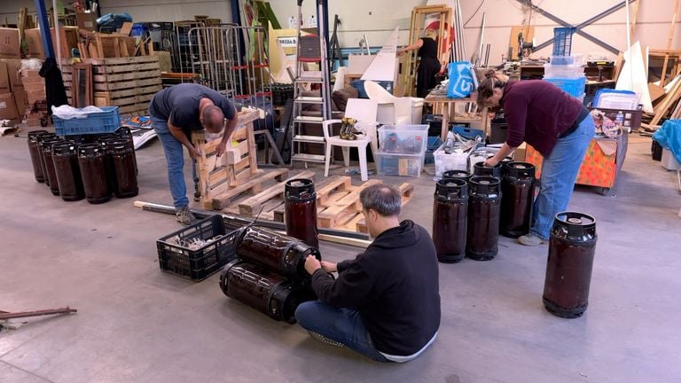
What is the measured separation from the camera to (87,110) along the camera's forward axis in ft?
20.0

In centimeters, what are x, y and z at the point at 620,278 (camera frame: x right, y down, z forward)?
(188, 59, 337)

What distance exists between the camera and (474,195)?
3.61m

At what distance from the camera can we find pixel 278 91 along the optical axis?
844 cm

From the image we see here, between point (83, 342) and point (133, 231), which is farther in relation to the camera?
point (133, 231)

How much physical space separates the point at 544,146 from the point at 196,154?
295cm

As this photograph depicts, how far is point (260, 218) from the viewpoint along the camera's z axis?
447cm

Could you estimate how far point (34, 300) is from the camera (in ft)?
10.9

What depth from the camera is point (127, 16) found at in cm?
1218

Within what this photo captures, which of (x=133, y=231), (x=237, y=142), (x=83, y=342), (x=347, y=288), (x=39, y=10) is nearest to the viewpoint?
(x=347, y=288)

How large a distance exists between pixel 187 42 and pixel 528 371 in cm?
1065

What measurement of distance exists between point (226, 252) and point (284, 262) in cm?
98

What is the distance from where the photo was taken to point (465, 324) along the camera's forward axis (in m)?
2.89

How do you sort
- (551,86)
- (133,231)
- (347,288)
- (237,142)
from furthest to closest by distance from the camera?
(237,142) > (133,231) > (551,86) > (347,288)

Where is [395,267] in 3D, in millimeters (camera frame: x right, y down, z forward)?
(240, 333, 2203)

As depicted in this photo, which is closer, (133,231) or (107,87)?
(133,231)

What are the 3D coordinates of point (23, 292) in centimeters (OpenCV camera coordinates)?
(-217, 69, 344)

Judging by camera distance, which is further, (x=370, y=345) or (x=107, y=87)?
(x=107, y=87)

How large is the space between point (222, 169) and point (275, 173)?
0.70 m

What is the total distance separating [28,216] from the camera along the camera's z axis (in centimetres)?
493

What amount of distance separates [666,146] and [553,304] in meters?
3.78

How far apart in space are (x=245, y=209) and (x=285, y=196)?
1.09m

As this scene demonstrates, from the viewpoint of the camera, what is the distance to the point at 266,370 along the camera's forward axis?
2551mm
